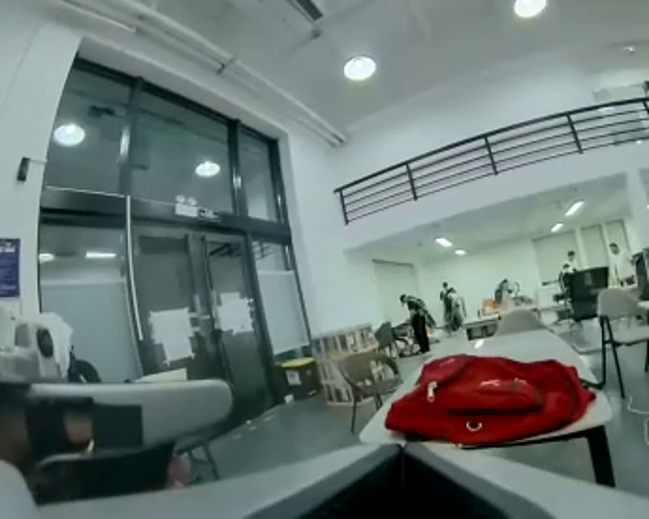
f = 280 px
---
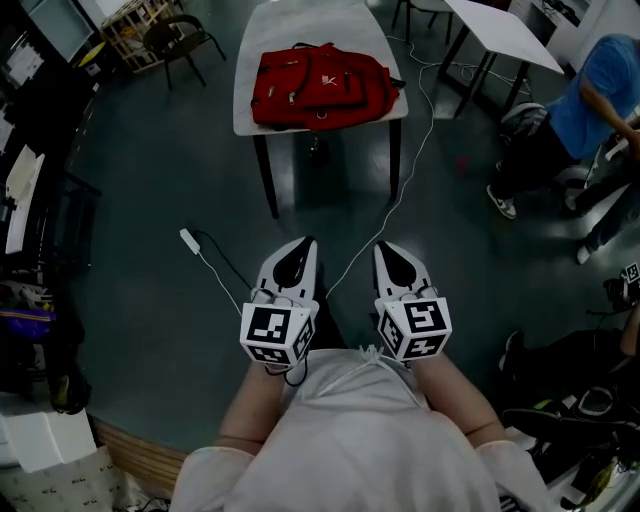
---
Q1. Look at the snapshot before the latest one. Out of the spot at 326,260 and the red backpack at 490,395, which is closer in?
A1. red backpack at 490,395

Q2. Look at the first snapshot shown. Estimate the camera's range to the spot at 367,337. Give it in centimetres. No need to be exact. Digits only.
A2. 341

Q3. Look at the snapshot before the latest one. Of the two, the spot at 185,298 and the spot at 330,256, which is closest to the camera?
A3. spot at 185,298

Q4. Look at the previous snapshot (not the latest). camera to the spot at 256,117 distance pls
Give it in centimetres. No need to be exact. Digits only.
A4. 473

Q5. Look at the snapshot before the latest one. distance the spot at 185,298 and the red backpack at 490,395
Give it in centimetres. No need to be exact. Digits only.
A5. 346

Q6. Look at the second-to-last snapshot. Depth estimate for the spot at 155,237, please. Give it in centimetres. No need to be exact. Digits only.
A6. 323

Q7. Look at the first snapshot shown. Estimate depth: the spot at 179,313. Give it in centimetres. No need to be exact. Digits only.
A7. 321

